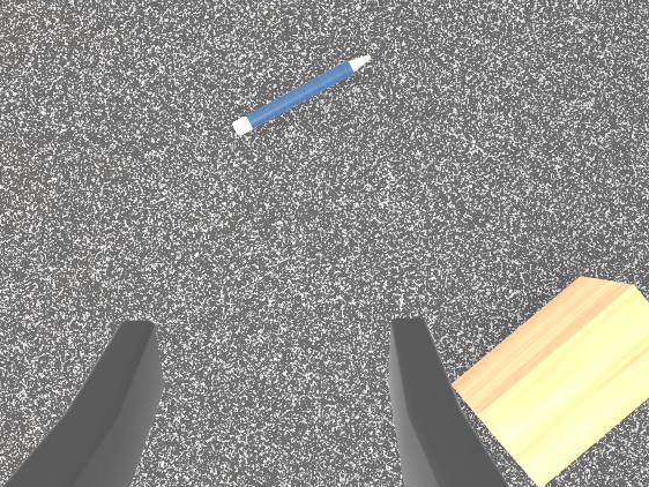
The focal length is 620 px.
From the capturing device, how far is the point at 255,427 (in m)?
0.340

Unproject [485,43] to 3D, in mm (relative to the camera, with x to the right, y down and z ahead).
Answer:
(88, -110, 338)

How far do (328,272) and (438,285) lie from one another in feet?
0.198

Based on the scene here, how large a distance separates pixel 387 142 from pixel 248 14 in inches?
4.06

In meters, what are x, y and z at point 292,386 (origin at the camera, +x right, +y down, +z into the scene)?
(-0.017, 0.078, 0.339)

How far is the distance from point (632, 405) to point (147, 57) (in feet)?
0.983

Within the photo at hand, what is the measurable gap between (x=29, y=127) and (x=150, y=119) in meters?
0.066

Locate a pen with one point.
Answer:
(299,95)

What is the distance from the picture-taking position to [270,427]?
0.340 m

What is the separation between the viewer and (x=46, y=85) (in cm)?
33.4

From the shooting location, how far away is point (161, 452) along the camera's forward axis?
0.339 metres

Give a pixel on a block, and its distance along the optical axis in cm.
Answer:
[572,374], 28.5 cm

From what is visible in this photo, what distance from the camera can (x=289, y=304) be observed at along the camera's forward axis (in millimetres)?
339

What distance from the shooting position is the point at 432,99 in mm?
338

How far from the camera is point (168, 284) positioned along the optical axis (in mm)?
337

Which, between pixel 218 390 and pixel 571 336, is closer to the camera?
pixel 571 336

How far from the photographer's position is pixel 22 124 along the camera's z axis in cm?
33.4
